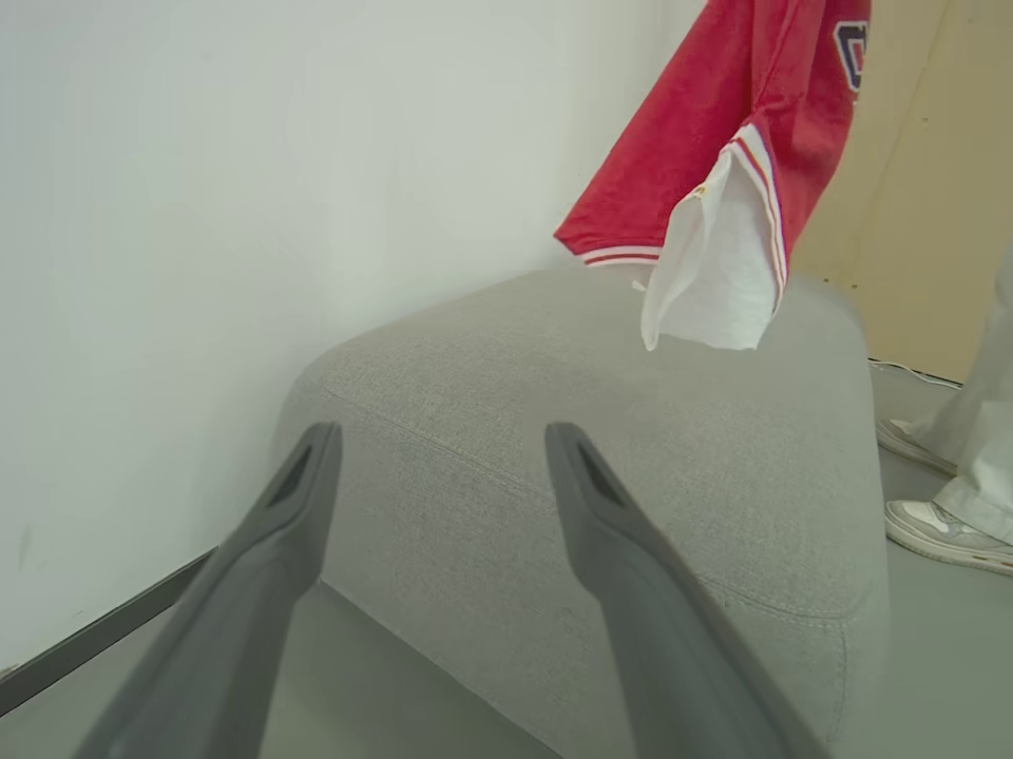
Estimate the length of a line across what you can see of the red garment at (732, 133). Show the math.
Actual span ≈ 12.4 cm
Endpoints: (647, 97), (830, 175)
Apparent span = sqrt((830 - 647)^2 + (175 - 97)^2) = 199 px
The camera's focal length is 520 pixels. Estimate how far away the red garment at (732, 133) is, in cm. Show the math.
Distance = focal length * actual span / apparent span = 520 * 12.4 / 199 = 32.4 cm
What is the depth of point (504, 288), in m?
0.718
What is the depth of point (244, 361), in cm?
58.8
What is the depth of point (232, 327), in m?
0.561
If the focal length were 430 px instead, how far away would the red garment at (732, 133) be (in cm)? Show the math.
Distance = focal length * actual span / apparent span = 430 * 12.4 / 199 = 26.8 cm
